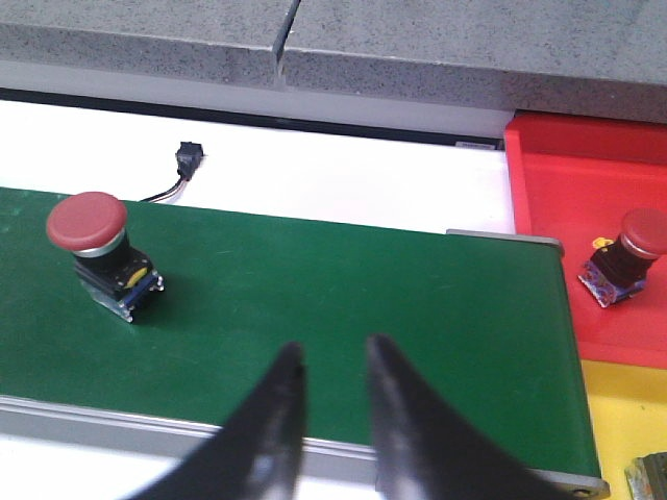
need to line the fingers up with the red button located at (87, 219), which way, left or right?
It's left for the red button located at (87, 219).
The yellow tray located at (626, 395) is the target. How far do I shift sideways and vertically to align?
The offset is 7.7 inches to the right and 5.9 inches down.
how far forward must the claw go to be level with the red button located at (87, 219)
Roughly 5.7 inches.
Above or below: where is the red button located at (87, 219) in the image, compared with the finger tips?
The red button located at (87, 219) appears above the finger tips in the image.
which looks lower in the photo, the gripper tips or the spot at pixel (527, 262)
In the photo, the gripper tips appear lower than the spot at pixel (527, 262).
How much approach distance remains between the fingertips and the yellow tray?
Something like 7.6 inches.
